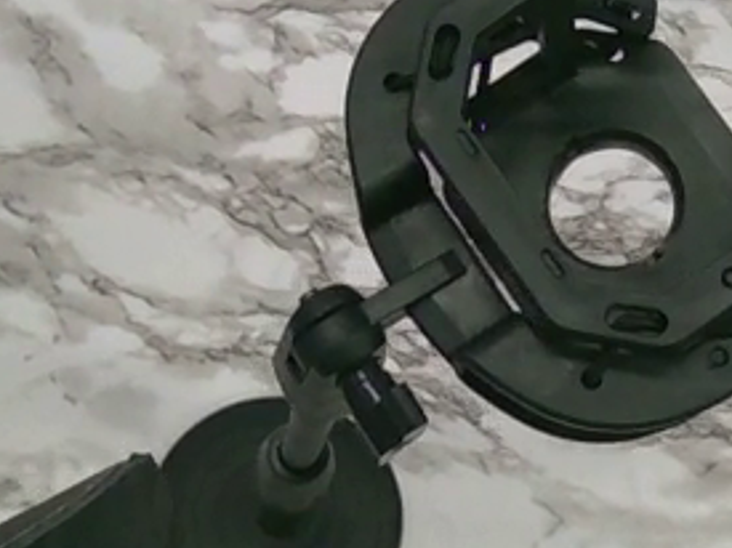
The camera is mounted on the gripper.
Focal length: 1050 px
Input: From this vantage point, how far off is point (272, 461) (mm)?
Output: approximately 325 mm
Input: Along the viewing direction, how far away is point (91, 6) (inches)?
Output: approximately 21.5 in
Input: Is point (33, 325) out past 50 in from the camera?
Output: no
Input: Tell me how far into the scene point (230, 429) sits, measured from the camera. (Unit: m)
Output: approximately 0.461 m
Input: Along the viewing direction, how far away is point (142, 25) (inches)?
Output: approximately 21.5 in
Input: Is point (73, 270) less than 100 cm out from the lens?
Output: yes
